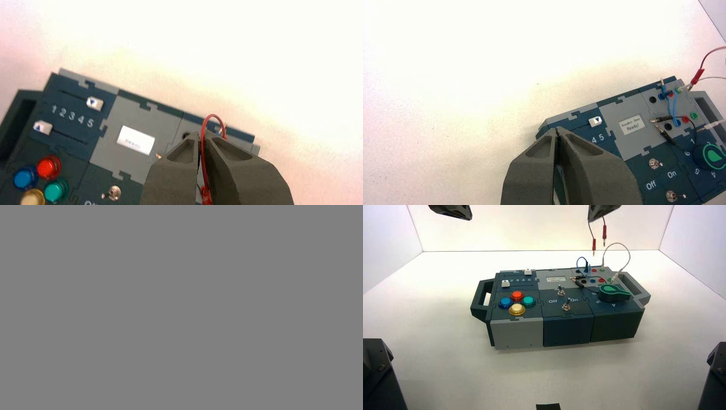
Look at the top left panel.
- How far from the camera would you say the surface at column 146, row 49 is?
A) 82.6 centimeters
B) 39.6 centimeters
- B
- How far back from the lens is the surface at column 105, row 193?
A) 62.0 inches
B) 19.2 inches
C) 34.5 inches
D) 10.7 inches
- D
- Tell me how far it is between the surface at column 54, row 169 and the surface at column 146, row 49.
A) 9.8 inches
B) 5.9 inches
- A
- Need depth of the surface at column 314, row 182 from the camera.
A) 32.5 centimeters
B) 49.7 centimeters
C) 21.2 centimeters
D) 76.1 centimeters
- A
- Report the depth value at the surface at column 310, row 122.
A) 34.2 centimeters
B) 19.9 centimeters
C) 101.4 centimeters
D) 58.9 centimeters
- A
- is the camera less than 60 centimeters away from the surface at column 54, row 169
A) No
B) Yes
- B
